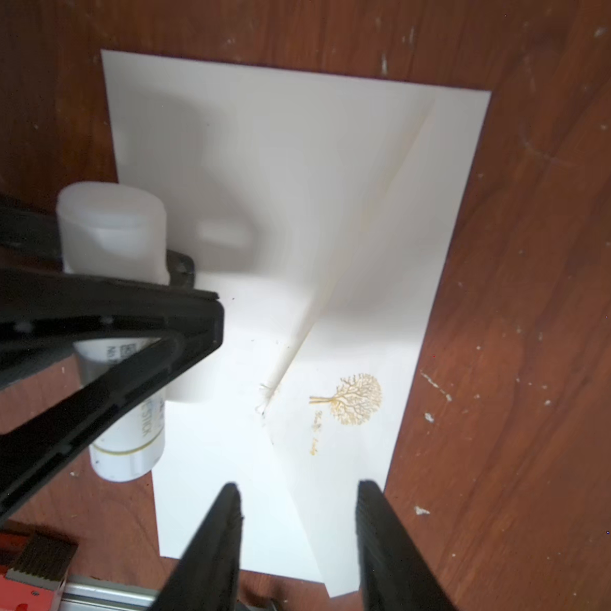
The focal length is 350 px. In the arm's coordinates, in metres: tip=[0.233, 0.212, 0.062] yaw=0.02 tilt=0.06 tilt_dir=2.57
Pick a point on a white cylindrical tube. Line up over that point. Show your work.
White cylindrical tube: pixel (110, 216)
Spot straight below the gripper: (301, 380)
Offset right in the picture ≈ -0.042 m
Offset up in the picture ≈ 0.069 m
Picture right, in the arm's axes = (cos(yaw), sin(yaw)) = (cos(0.02), sin(0.02)) = (1.000, 0.020)
Picture up, in the arm's axes = (-sin(yaw), cos(yaw)) = (-0.020, 1.000)
Move = offset right · picture right + offset up · picture up = -0.042 · (1.000, 0.020) + 0.069 · (-0.020, 1.000) = (-0.043, 0.068) m
New position = tip + move = (0.233, 0.212) + (-0.043, 0.068) = (0.190, 0.280) m
Distance to move = √((-0.043)² + 0.068²) = 0.080 m
Lined up to begin with (within 0.02 m)? 0.080 ≥ 0.02, so no
